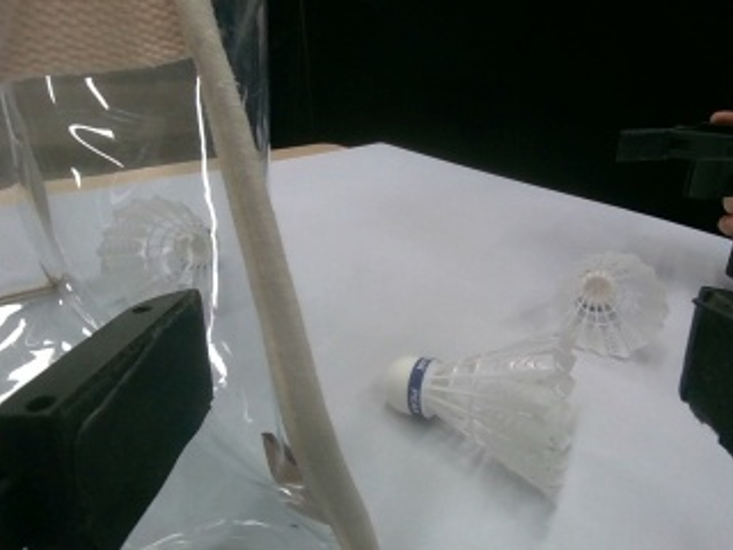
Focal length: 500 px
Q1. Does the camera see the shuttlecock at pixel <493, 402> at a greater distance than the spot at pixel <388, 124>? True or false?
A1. False.

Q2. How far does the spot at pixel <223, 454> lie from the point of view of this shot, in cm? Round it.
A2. About 20cm.

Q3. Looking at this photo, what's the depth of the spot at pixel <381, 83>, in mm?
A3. About 1014mm.

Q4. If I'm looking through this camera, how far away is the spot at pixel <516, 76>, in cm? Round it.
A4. About 80cm.

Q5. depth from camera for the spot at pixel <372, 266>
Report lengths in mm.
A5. About 359mm.

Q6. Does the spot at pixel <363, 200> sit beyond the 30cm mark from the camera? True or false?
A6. True.

